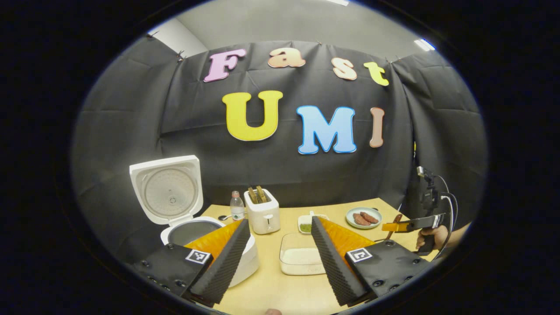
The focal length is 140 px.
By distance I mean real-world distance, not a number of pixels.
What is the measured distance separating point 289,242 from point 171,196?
1.679 feet

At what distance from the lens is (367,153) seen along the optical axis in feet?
2.674

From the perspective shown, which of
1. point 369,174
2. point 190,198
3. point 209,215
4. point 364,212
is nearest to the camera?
point 190,198

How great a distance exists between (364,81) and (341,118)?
0.405 meters

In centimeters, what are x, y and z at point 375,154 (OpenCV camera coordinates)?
(67.0, -4.8, 81.4)

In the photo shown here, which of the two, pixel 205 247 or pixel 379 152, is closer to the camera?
pixel 205 247

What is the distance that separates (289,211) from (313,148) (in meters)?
0.465

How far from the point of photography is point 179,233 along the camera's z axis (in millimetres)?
339

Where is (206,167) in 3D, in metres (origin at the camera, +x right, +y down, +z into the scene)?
(-0.467, 0.055, 0.802)

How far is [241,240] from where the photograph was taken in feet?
0.352

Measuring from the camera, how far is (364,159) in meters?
0.824

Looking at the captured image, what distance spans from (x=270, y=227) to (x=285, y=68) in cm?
104.6

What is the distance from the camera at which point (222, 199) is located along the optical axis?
86.0 centimetres

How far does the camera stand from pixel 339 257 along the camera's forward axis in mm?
65

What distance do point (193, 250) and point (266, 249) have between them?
545 mm

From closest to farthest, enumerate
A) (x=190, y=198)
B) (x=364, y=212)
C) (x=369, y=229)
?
(x=190, y=198) < (x=369, y=229) < (x=364, y=212)

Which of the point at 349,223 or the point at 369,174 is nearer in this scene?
the point at 349,223

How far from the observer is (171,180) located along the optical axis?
13.83 inches

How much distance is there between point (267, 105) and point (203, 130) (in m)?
0.433

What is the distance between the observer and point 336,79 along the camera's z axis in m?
0.730

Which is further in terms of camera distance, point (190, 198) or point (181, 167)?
point (190, 198)

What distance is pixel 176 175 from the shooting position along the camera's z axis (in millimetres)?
365

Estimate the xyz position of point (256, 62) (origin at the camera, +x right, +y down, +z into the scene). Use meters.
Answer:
(-0.160, -0.742, 0.710)
